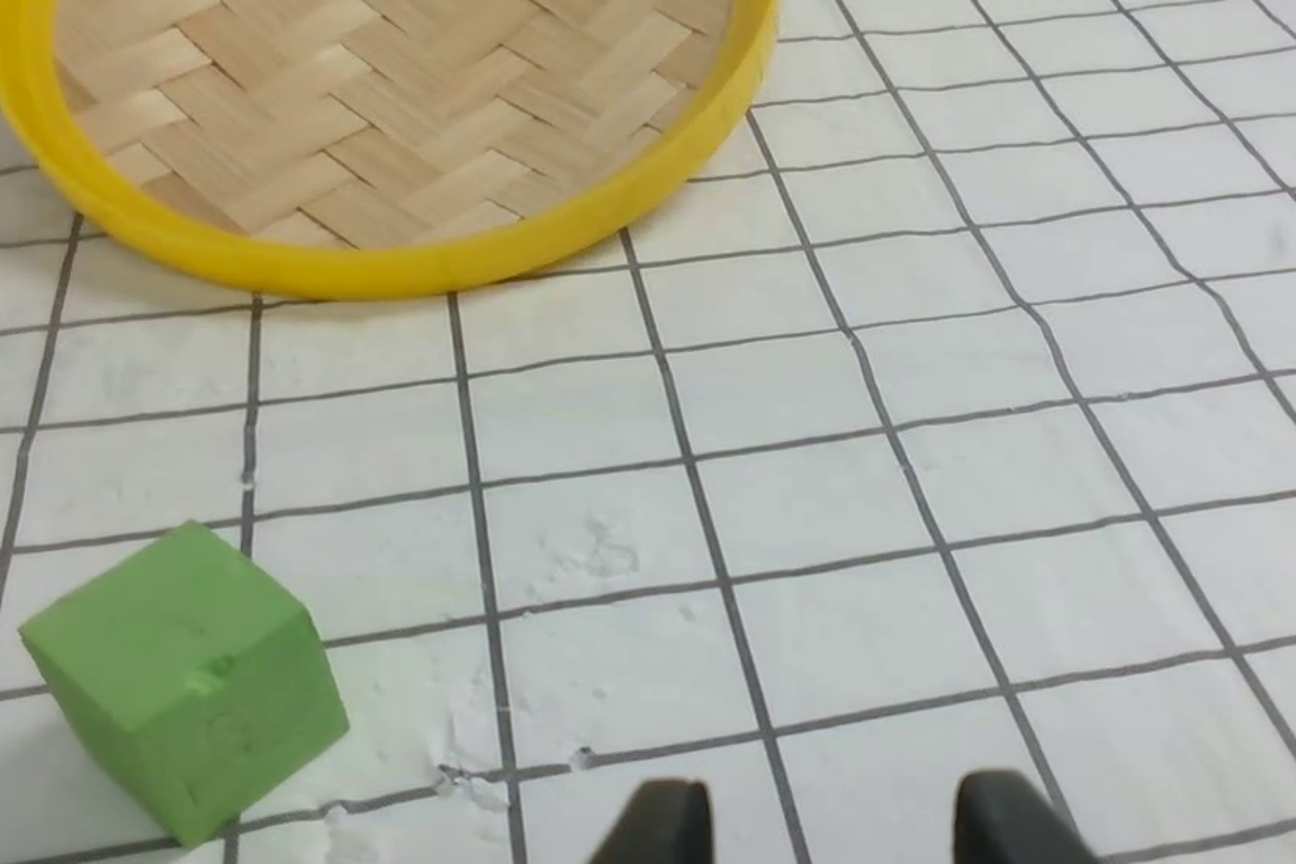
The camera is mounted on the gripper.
> Estimate the distance that separates the woven yellow-rimmed lid at x=365, y=82 and the green cube at x=187, y=675. (in millimetres)
235
> Can you estimate how wide the green cube actually is in millimetres?
47
> Which is farther from the spot the photo was taken from, the woven yellow-rimmed lid or the green cube?
woven yellow-rimmed lid
